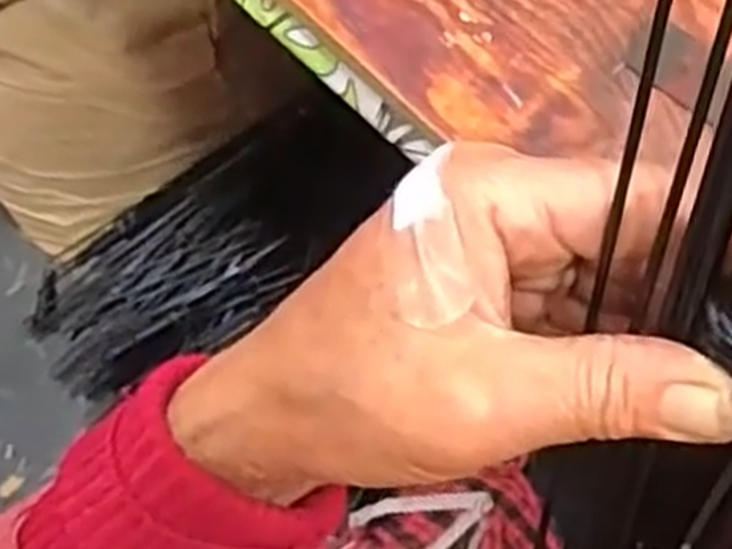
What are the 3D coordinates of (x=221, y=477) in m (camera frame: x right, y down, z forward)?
(-0.034, 0.048, 0.267)

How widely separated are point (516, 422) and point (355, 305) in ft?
0.149

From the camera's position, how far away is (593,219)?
0.239 m

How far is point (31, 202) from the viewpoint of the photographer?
1.183 metres

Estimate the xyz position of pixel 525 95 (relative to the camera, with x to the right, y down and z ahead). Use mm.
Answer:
(74, -83, 483)

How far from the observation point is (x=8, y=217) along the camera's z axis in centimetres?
127.8

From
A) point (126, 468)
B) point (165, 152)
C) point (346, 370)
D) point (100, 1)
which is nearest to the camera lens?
point (346, 370)

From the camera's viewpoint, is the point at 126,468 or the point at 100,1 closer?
the point at 126,468

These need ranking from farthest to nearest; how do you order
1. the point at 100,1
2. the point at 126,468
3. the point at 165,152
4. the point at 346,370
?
1. the point at 165,152
2. the point at 100,1
3. the point at 126,468
4. the point at 346,370

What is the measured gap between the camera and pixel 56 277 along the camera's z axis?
1.222 m

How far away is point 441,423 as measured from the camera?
0.769 feet

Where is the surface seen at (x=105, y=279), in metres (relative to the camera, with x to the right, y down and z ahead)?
(-0.276, 0.004, 1.179)

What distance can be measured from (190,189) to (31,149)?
165mm

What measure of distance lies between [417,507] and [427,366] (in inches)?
15.66

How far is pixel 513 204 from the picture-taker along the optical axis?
0.781ft

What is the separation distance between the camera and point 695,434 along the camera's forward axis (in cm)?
23.1

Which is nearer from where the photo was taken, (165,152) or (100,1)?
(100,1)

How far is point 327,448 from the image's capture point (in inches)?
9.88

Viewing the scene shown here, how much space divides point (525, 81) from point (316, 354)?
27.4cm

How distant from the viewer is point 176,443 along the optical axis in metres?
0.266

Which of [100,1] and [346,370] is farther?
[100,1]

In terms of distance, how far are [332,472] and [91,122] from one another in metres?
0.905
